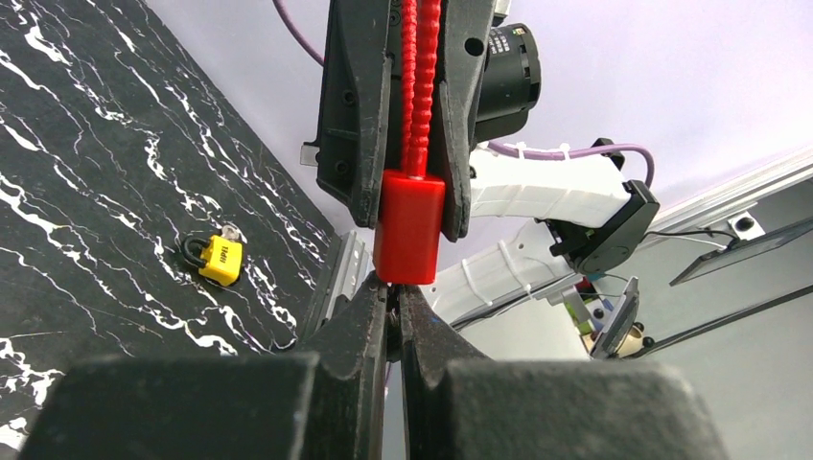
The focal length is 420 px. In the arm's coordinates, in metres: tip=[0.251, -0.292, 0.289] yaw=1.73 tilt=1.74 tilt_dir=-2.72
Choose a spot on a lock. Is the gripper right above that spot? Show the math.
Lock: pixel (219, 263)
Where the gripper would land: below the image
Gap right in the image ≈ 0.040 m
Gap up in the image ≈ 0.241 m
Image right, in the arm's axes = (cos(yaw), sin(yaw)) = (cos(1.73), sin(1.73)) = (-0.159, 0.987)
Image up, in the arm's axes = (-sin(yaw), cos(yaw)) = (-0.987, -0.159)
Move = gap right × image right + gap up × image up = 0.040 × (-0.159, 0.987) + 0.241 × (-0.987, -0.159) = (-0.244, 0.001) m
Goal = tip + move = (0.251, -0.292) + (-0.244, 0.001) = (0.007, -0.291) m
Length of the move = √((-0.244)² + 0.001²) = 0.244 m
Lined up (within 0.02 m)? 0.244 ≥ 0.02, so no
